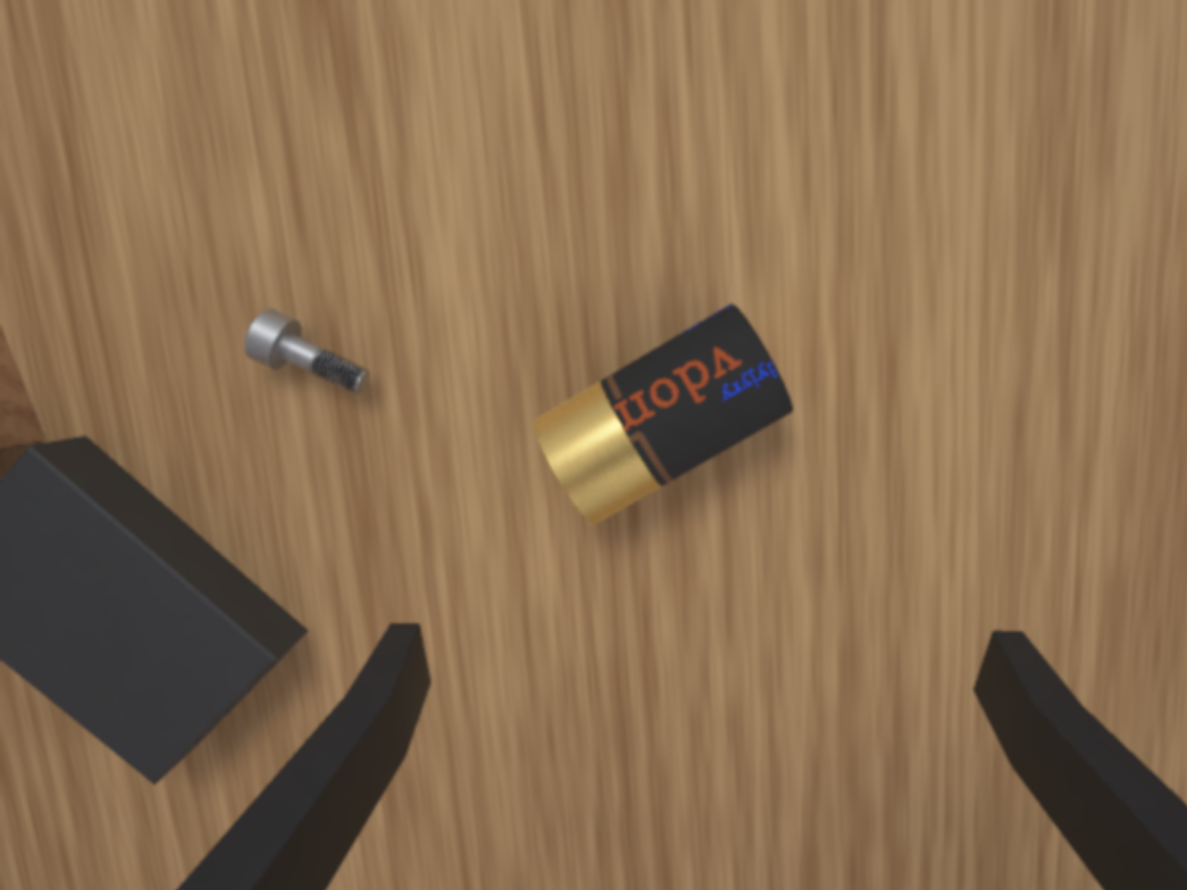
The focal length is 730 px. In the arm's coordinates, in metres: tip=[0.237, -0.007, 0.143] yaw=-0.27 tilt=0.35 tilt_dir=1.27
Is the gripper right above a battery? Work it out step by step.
Battery: pixel (663, 414)
Where the gripper would land: (674, 520)
Error right in the image ≈ -0.005 m
Error up in the image ≈ 0.035 m
Image right, in the arm's axes = (cos(yaw), sin(yaw)) = (cos(-0.27), sin(-0.27)) = (0.964, -0.267)
Image up, in the arm's axes = (-sin(yaw), cos(yaw)) = (0.267, 0.964)
Move = error right * image right + error up * image up = -0.005 * (0.964, -0.267) + 0.035 * (0.267, 0.964) = (0.005, 0.035) m
Goal = tip + move = (0.237, -0.007) + (0.005, 0.035) = (0.242, 0.028) m
Distance to move = sqrt(0.005^2 + 0.035^2) = 0.035 m
Lined up (within 0.02 m)? 0.035 >= 0.02, so no
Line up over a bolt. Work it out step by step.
Bolt: pixel (287, 343)
Where the gripper would land: (674, 520)
Error right in the image ≈ -0.107 m
Error up in the image ≈ 0.051 m
Image right, in the arm's axes = (cos(yaw), sin(yaw)) = (cos(-0.27), sin(-0.27)) = (0.964, -0.267)
Image up, in the arm's axes = (-sin(yaw), cos(yaw)) = (0.267, 0.964)
Move = error right * image right + error up * image up = -0.107 * (0.964, -0.267) + 0.051 * (0.267, 0.964) = (-0.090, 0.078) m
Goal = tip + move = (0.237, -0.007) + (-0.090, 0.078) = (0.147, 0.071) m
Distance to move = sqrt((-0.090)^2 + 0.078^2) = 0.119 m
Already lined up (within 0.02 m)? 0.119 >= 0.02, so no
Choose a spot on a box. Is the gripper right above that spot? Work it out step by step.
Box: pixel (125, 608)
Where the gripper would land: (674, 520)
Error right in the image ≈ -0.152 m
Error up in the image ≈ -0.020 m
Image right, in the arm's axes = (cos(yaw), sin(yaw)) = (cos(-0.27), sin(-0.27)) = (0.964, -0.267)
Image up, in the arm's axes = (-sin(yaw), cos(yaw)) = (0.267, 0.964)
Move = error right * image right + error up * image up = -0.152 * (0.964, -0.267) + (-0.020) * (0.267, 0.964) = (-0.152, 0.021) m
Goal = tip + move = (0.237, -0.007) + (-0.152, 0.021) = (0.085, 0.014) m
Distance to move = sqrt((-0.152)^2 + 0.021^2) = 0.153 m
Lined up (within 0.02 m)? 0.153 >= 0.02, so no
